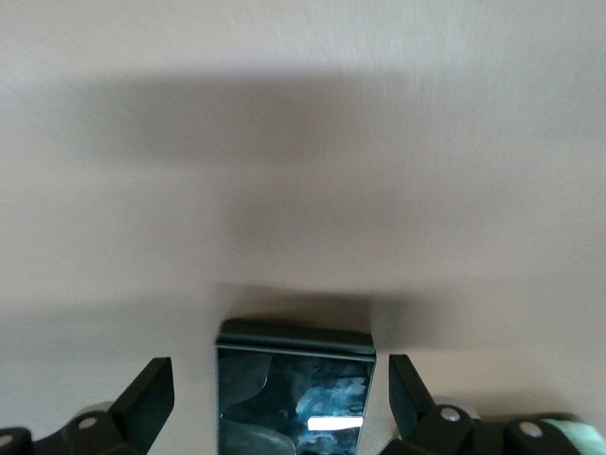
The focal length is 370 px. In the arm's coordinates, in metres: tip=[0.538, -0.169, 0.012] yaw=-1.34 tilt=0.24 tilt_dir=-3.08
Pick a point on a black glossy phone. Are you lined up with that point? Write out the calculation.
Black glossy phone: at (293, 394)
Spot straight below the gripper: (281, 362)
Gap right in the image: about 0.005 m
Gap up in the image: about -0.014 m
Image right, in the arm's axes = (cos(yaw), sin(yaw)) = (cos(-1.34), sin(-1.34)) = (0.229, -0.973)
Image up, in the arm's axes = (-sin(yaw), cos(yaw)) = (0.973, 0.229)
Move = gap right * image right + gap up * image up = 0.005 * (0.229, -0.973) + (-0.014) * (0.973, 0.229) = (-0.012, -0.008) m
Goal = tip + move = (0.538, -0.169) + (-0.012, -0.008) = (0.526, -0.177) m
Length of the move = sqrt((-0.012)^2 + (-0.008)^2) = 0.014 m
Lined up (within 0.02 m)? 0.014 < 0.02, so yes
